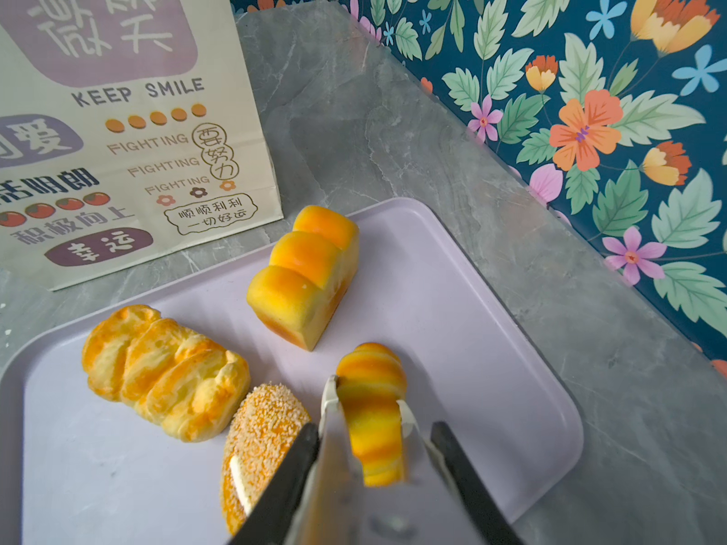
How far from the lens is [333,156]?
0.392 m

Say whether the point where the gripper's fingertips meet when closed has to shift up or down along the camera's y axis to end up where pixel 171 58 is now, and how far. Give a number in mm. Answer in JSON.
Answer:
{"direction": "up", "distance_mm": 166}

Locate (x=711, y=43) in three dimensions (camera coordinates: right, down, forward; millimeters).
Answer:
(272, -168, 230)

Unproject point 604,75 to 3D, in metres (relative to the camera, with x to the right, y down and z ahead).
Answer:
(0.239, -0.183, 0.296)

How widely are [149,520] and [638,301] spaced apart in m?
0.458

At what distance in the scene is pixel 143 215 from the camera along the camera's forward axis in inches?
9.89

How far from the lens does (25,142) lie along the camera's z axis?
17.7 cm

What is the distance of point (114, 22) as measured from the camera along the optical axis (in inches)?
6.07

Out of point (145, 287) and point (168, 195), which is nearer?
point (168, 195)

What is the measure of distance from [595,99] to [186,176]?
397mm

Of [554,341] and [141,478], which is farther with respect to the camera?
[554,341]

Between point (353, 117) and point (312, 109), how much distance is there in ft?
0.198

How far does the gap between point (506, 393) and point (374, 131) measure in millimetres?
342

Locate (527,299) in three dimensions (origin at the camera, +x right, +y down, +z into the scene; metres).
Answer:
(0.167, 0.025, 0.310)

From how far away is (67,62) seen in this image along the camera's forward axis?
0.158 m

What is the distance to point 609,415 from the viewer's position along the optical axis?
26.2cm

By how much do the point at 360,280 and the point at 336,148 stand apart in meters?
0.189

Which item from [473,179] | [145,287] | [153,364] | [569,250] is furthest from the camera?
[473,179]

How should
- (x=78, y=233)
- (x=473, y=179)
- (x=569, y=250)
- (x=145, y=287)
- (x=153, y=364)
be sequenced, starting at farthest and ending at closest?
1. (x=473, y=179)
2. (x=569, y=250)
3. (x=145, y=287)
4. (x=78, y=233)
5. (x=153, y=364)

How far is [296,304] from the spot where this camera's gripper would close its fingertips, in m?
0.128

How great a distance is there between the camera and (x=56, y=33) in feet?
0.487

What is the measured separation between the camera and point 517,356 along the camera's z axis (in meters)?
0.278

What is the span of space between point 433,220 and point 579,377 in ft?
0.639

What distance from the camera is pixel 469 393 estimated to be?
0.851 ft

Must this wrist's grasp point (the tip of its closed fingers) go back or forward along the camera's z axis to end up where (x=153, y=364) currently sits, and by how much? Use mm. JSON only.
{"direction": "forward", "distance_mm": 112}

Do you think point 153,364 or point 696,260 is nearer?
point 153,364

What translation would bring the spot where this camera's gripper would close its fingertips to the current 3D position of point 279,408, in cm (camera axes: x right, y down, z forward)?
(-5.6, 3.4, 10.5)
